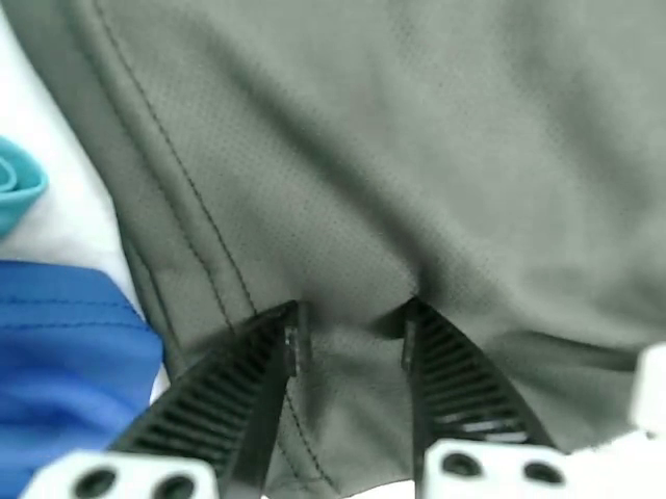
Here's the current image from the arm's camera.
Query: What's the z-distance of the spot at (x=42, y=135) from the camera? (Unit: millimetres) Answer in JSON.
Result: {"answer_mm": 102}
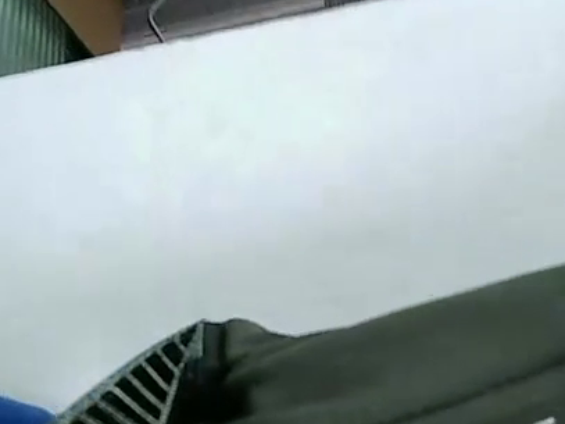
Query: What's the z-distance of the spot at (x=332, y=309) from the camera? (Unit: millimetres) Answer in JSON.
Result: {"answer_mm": 284}
